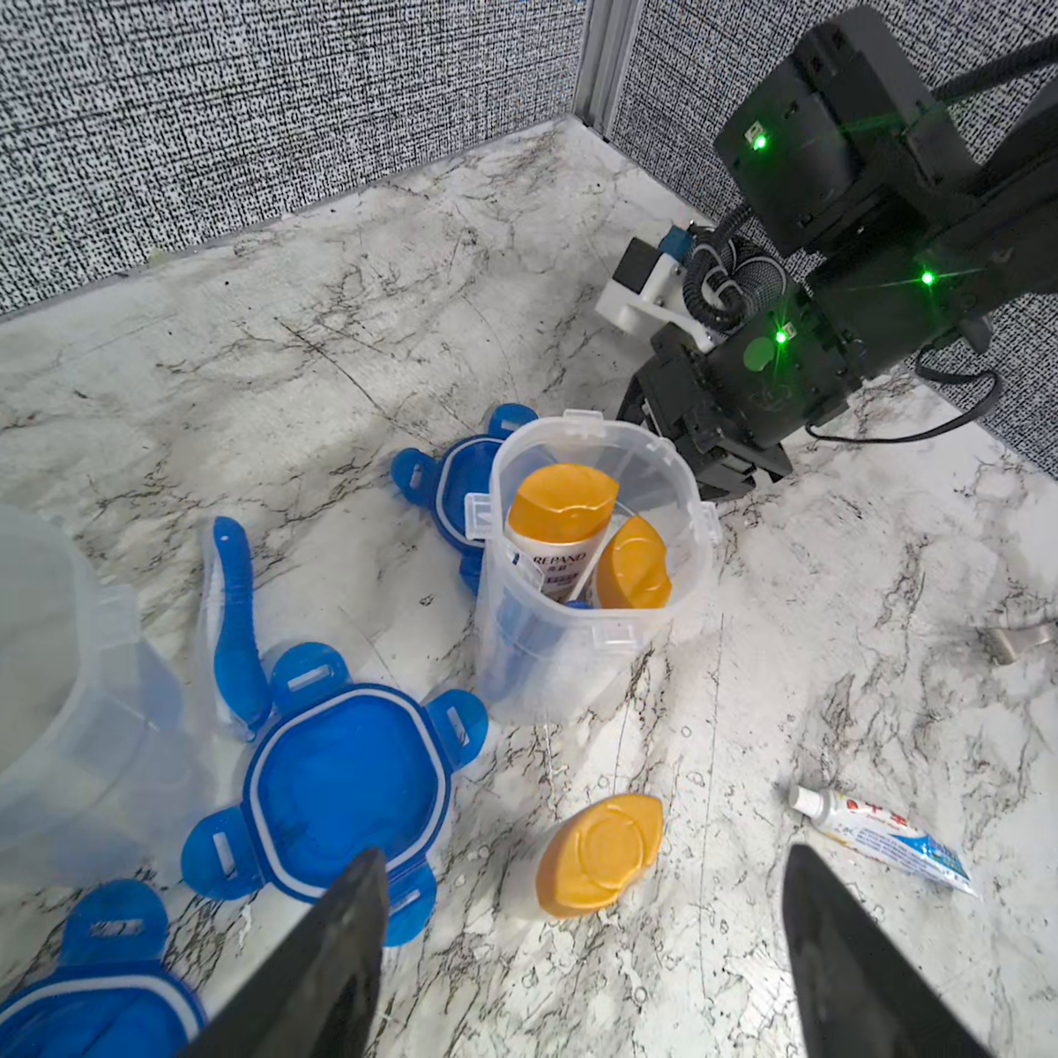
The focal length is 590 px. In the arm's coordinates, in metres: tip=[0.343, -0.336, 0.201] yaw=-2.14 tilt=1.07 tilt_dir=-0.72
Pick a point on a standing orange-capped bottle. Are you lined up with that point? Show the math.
Standing orange-capped bottle: pixel (600, 851)
Spot straight below the gripper: (463, 921)
Offset right in the picture ≈ 0.026 m
Offset up in the picture ≈ 0.012 m
Picture right, in the arm's axes = (cos(yaw), sin(yaw)) = (cos(-2.14), sin(-2.14)) = (-0.539, -0.842)
Picture up, in the arm's axes = (-sin(yaw), cos(yaw)) = (0.842, -0.539)
Move = offset right × picture right + offset up × picture up = 0.026 × (-0.539, -0.842) + 0.012 × (0.842, -0.539) = (-0.004, -0.028) m
Goal = tip + move = (0.343, -0.336) + (-0.004, -0.028) = (0.339, -0.364) m
Length of the move = √((-0.004)² + (-0.028)²) = 0.028 m
Lined up (within 0.02 m)? 0.028 ≥ 0.02, so no
